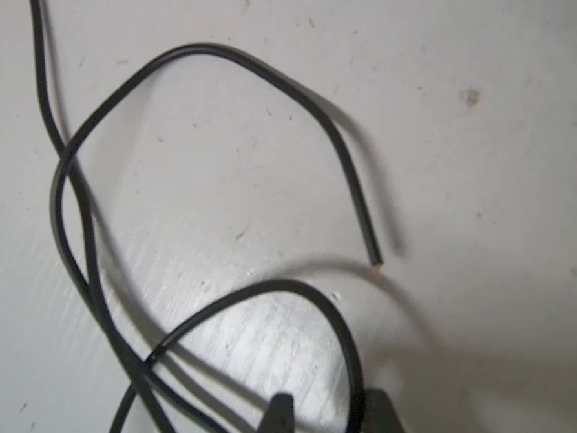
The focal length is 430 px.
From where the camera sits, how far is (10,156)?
168 millimetres

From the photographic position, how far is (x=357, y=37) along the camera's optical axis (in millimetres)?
118

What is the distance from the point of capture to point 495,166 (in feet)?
0.339

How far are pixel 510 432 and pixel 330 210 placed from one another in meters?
0.065

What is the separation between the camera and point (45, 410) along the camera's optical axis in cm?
15.5

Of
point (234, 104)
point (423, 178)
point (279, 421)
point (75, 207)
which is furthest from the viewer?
point (75, 207)

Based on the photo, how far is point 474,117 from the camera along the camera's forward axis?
0.106 metres

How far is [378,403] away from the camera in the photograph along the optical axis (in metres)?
0.095

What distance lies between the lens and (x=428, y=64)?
0.110m

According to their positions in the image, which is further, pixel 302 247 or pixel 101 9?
pixel 101 9

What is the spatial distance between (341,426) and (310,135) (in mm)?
72

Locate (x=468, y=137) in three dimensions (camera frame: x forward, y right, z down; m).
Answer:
(0.106, 0.046, -0.019)

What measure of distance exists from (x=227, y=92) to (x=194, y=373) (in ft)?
0.257

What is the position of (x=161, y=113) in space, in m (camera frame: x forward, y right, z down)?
(0.142, -0.041, -0.032)

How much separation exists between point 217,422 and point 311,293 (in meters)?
0.044

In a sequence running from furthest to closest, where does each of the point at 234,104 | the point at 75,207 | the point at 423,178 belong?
the point at 75,207, the point at 234,104, the point at 423,178

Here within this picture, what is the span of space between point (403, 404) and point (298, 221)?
2.00 inches

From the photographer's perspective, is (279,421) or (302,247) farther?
(302,247)

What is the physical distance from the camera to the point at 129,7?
15.0 centimetres

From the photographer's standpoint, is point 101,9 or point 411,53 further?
point 101,9

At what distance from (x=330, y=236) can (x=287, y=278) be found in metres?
0.017

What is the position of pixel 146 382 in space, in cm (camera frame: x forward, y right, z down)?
(13.9, -4.1, 4.5)

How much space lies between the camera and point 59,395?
0.153 metres
